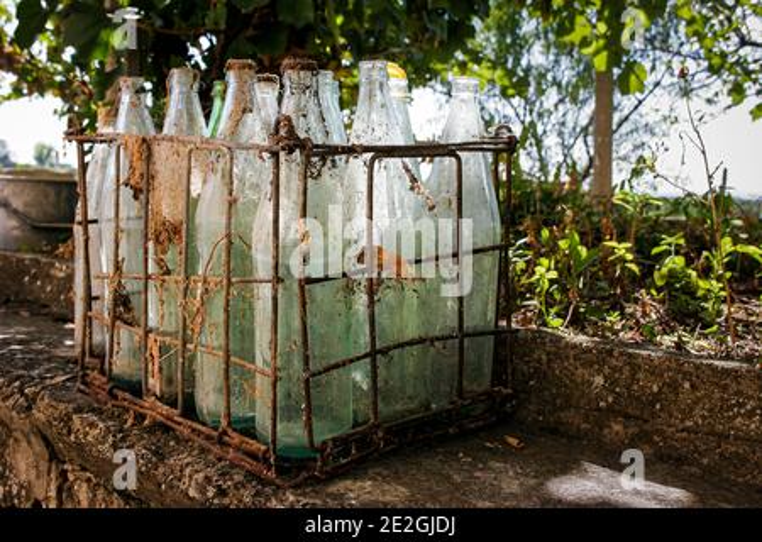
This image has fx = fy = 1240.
Depth of the rusty metal crate near 373,427 from the viewer? I need it in cm.
Answer:
101.6
For this image, determine the depth of the dusty glass bottle near 320,297. I need it in cm.
Answer:
100.7
How far is point 595,439 from where the picture was taken? I need it in cm.
Answer:
113.5
Does the gap between the lens and point 175,464 exceed 200 cm? Reply YES or NO.
Answer:
NO
Estimate how far from the lens point 248,222 is. I need it in cm.
Answer:
104.4
Along the viewing direction, how far away is point 705,447? I need it in cm.
Answer:
107.2
How far apart, point to point, are the rusty metal crate near 373,427 and point 595,439? I need it in cm.
Answer:
23.7
